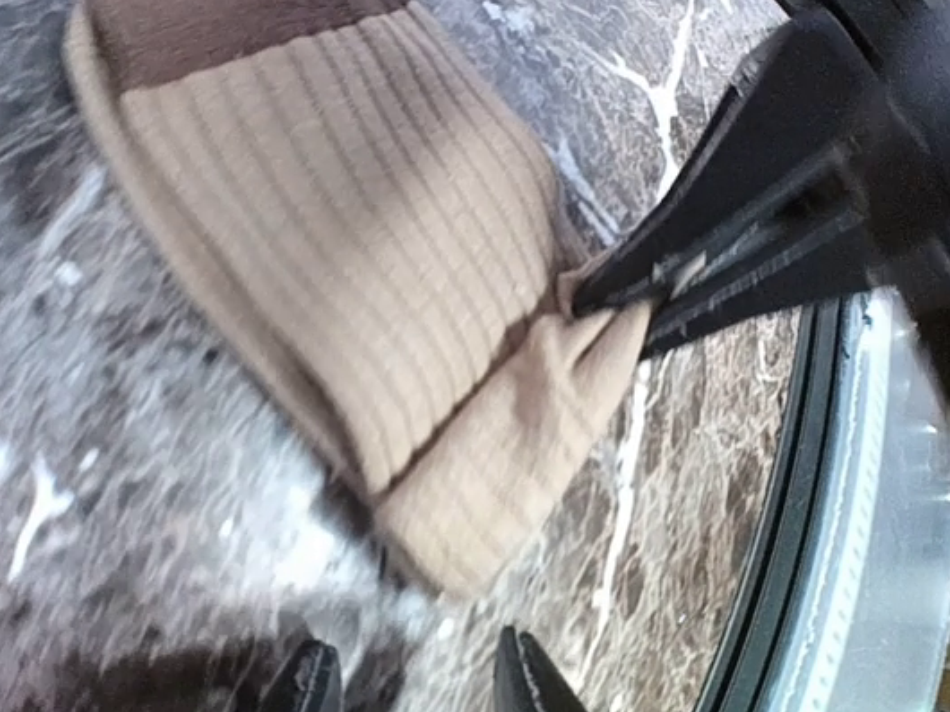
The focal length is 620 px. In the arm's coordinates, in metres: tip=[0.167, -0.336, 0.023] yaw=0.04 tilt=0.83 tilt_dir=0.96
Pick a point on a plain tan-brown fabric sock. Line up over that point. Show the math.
Plain tan-brown fabric sock: at (334, 182)
Spot straight below the gripper: (381, 644)
Gap right in the picture ≈ -0.015 m
Gap up in the picture ≈ 0.081 m
Picture right, in the arm's axes = (cos(yaw), sin(yaw)) = (cos(0.04), sin(0.04)) = (0.999, 0.040)
Picture up, in the arm's axes = (-sin(yaw), cos(yaw)) = (-0.040, 0.999)
Move = gap right · picture right + gap up · picture up = -0.015 · (0.999, 0.040) + 0.081 · (-0.040, 0.999) = (-0.018, 0.080) m
Goal = tip + move = (0.167, -0.336) + (-0.018, 0.080) = (0.149, -0.256) m
Distance to move = √((-0.018)² + 0.080²) = 0.082 m
Lined up before the move (within 0.02 m)? 0.082 ≥ 0.02, so no
